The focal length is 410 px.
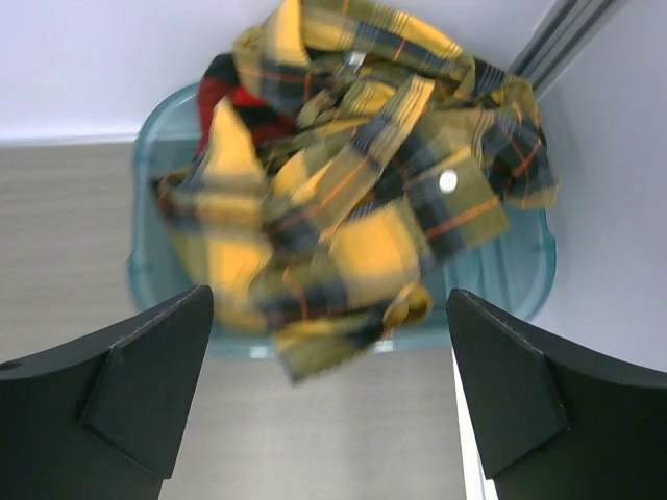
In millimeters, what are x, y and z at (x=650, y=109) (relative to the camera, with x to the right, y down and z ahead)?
(217, -96, 277)

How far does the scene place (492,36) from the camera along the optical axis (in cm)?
36.8

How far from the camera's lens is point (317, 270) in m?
0.292

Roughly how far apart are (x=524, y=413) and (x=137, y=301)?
0.320 meters

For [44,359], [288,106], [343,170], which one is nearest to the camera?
[44,359]

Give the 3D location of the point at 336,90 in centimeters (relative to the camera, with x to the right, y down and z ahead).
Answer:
(0.1, -12.9, 32.9)

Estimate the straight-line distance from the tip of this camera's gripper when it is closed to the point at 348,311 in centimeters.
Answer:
18.3

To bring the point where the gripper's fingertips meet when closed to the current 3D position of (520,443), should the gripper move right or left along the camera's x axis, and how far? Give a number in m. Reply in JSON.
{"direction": "right", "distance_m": 0.045}

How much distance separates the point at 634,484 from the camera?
0.203 feet

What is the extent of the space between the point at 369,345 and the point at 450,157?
15.6cm

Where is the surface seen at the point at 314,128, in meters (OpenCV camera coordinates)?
(-0.017, -0.098, 0.332)

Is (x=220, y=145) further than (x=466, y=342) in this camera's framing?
Yes

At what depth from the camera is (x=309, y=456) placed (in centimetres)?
39.4

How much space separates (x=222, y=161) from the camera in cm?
29.3

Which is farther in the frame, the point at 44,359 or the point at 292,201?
the point at 292,201

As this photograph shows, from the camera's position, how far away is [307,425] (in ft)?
1.311

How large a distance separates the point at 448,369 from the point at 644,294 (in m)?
0.188

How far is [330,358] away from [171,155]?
0.762ft

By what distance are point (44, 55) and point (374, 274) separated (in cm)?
32.9

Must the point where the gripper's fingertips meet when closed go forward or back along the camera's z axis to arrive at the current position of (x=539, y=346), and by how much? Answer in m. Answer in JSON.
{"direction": "back", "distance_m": 0.058}

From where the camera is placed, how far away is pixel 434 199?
0.282 metres

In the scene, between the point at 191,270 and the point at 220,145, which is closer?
the point at 220,145

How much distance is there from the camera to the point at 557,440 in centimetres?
7.7

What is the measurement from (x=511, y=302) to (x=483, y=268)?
57 mm

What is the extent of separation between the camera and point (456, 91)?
0.325 m

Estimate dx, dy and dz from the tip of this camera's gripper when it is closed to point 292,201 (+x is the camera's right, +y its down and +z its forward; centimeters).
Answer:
(-2.6, -5.1, 13.0)

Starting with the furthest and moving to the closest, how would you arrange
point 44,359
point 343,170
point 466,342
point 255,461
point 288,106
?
1. point 255,461
2. point 288,106
3. point 343,170
4. point 466,342
5. point 44,359
